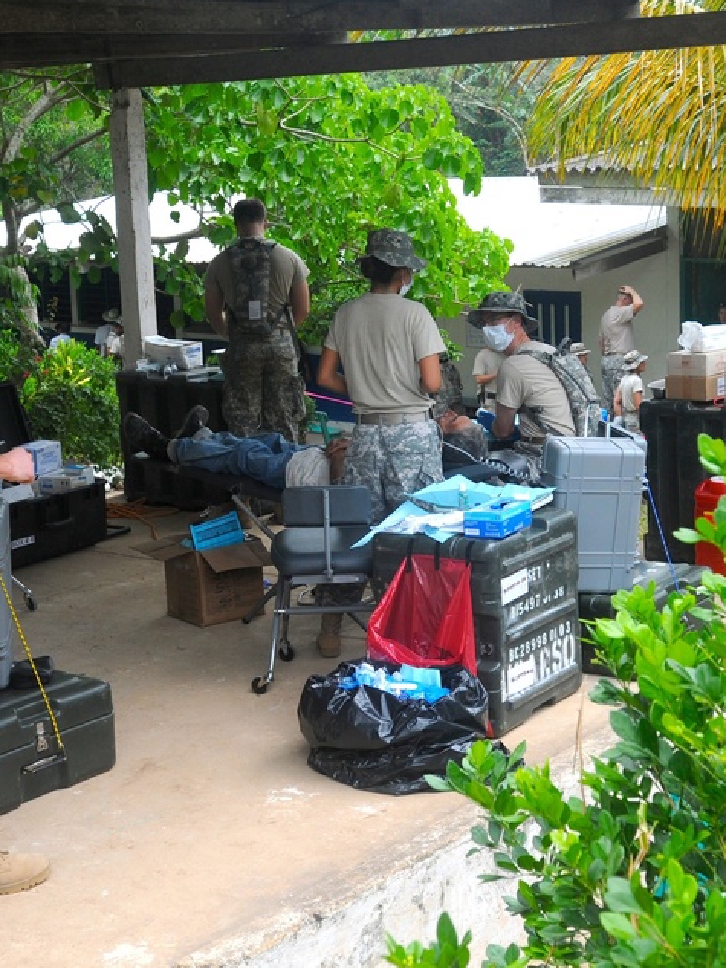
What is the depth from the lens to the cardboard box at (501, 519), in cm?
526.6
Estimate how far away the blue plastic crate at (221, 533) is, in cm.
687.5
